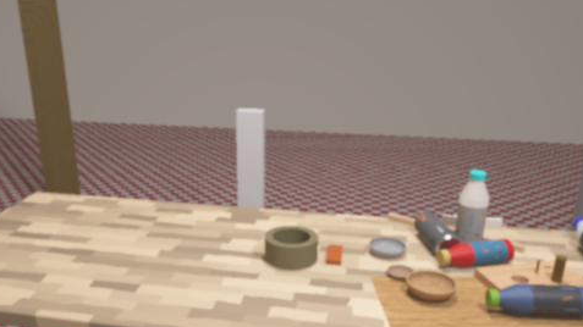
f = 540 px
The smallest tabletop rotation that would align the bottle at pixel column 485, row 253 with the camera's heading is 73°.
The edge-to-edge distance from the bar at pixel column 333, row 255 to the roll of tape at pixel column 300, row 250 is 0.7 inches.
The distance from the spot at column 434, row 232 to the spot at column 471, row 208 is 3.4 inches.
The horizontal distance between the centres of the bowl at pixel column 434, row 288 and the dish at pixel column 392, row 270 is 3.0 inches.
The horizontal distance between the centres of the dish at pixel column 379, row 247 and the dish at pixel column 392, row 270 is 3.8 inches.
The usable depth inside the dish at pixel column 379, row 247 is 0.6 inches.
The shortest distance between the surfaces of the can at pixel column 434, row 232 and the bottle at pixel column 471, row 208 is 0.5 inches.
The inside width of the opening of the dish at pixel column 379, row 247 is 2.9 inches.
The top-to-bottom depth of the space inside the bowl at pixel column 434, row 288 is 0.9 inches.
